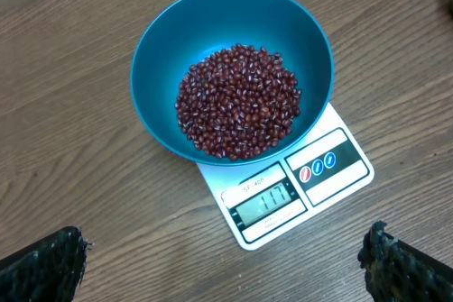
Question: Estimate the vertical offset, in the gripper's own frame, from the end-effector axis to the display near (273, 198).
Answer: down: 10.6 cm

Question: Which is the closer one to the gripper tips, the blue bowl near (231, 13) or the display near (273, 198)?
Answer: the display

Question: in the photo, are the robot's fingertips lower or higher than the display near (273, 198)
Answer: lower

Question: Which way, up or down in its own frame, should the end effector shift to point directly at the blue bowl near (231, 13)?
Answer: up

